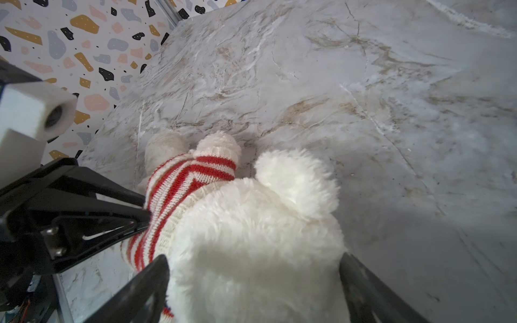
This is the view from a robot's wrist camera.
**Move the end effector until it points at the red-and-white striped knitted sweater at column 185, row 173 — how far in each direction, sideways and vertical? Report lengths in inches. Just the number. Positive means left and down.**
(2.4, -0.1)

**how far forward must the claw go to be level with the red-and-white striped knitted sweater
Report lengths in inches. Just the number.**
3.2

